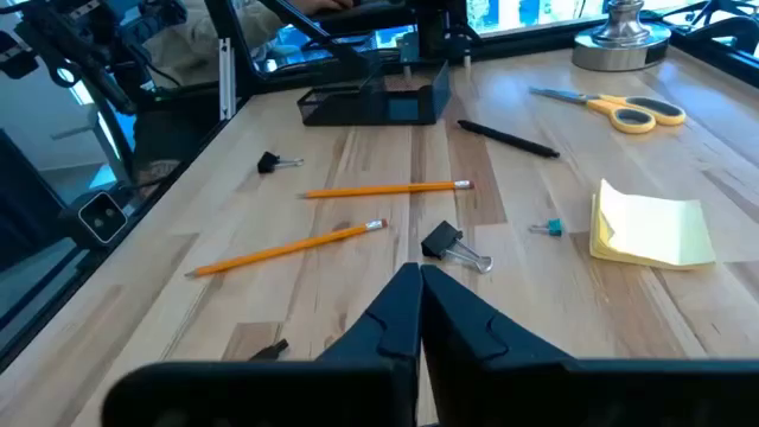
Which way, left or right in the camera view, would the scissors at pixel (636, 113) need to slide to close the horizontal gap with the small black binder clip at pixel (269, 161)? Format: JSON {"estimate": "left"}
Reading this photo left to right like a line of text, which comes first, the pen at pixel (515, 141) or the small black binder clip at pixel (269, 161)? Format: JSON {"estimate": "the small black binder clip"}
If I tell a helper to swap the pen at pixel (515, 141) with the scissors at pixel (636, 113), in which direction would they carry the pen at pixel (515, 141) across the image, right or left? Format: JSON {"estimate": "right"}
